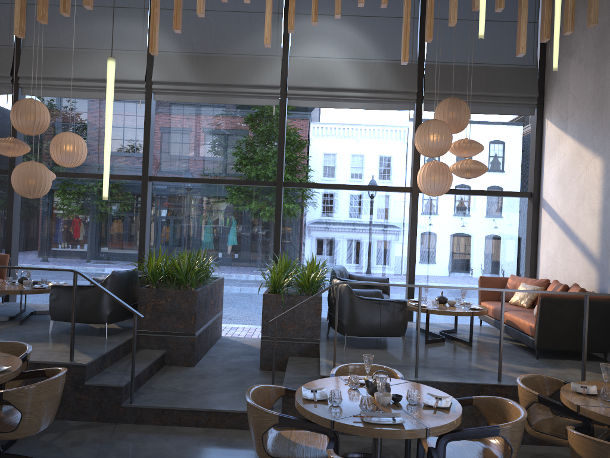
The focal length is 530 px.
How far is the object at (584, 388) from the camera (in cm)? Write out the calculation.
Edges: (571, 387), (597, 391)
Real size: about 19.6 cm
Size in the image = sqrt((597 - 571)^2 + (391 - 387)^2) = 26 px
Distance from the camera = focal length * real size / size in the image = 530 * 19.6 / 26 = 399.5 cm
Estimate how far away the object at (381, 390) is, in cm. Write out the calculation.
Edges: (376, 372), (381, 410)
Real size: about 23.8 cm
Size in the image = sqrt((381 - 376)^2 + (410 - 372)^2) = 38 px
Distance from the camera = focal length * real size / size in the image = 530 * 23.8 / 38 = 331.9 cm
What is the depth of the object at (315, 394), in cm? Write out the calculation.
Edges: (301, 392), (328, 395)
Real size: about 17.7 cm
Size in the image = sqrt((328 - 301)^2 + (395 - 392)^2) = 27 px
Distance from the camera = focal length * real size / size in the image = 530 * 17.7 / 27 = 347.4 cm
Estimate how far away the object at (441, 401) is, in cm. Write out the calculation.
Edges: (423, 400), (451, 402)
Real size: about 18.5 cm
Size in the image = sqrt((451 - 423)^2 + (402 - 400)^2) = 28 px
Distance from the camera = focal length * real size / size in the image = 530 * 18.5 / 28 = 350.2 cm
